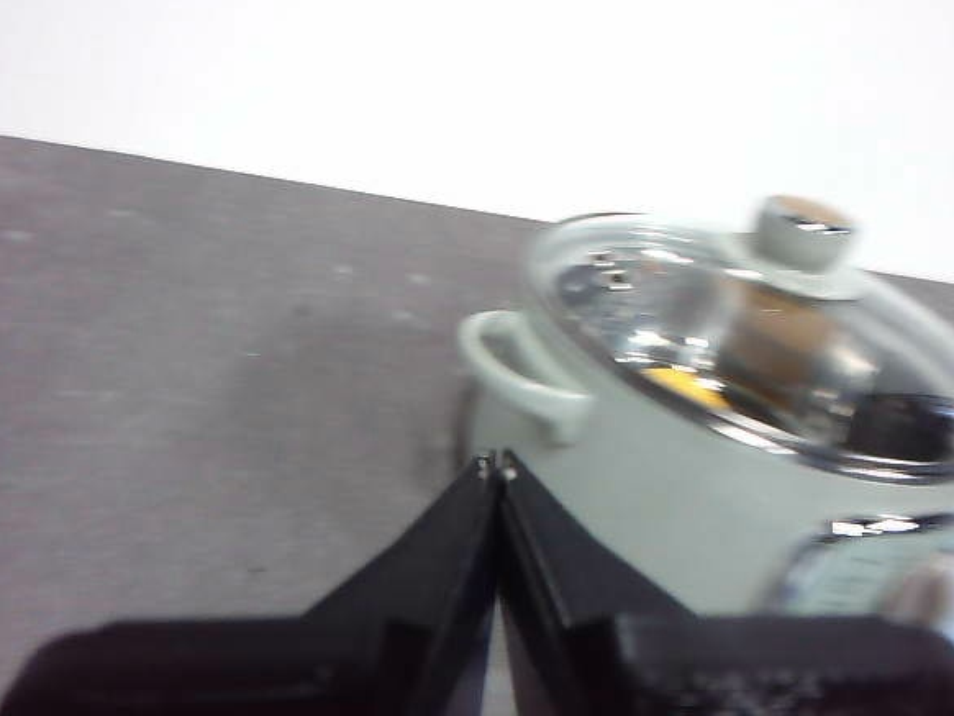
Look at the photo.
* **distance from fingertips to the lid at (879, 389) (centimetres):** 35.9
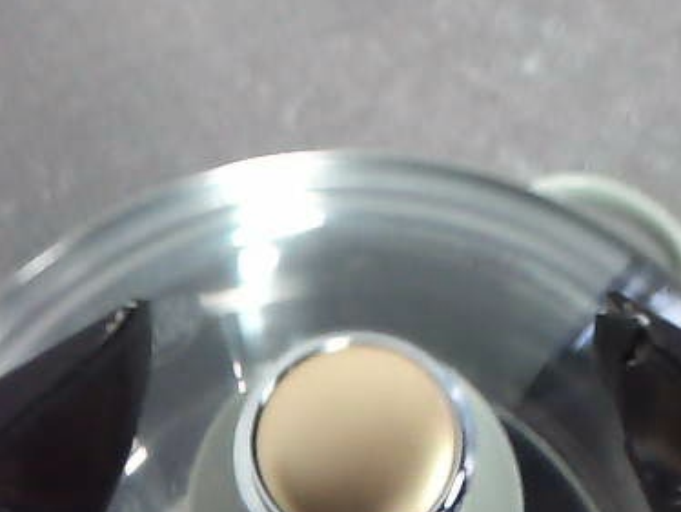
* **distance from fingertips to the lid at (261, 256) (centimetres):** 14.8
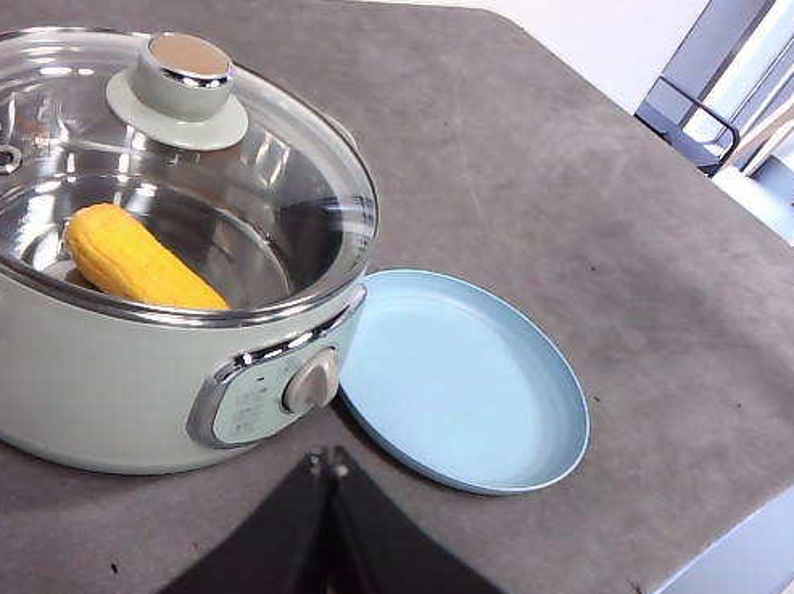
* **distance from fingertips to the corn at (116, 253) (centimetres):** 30.0
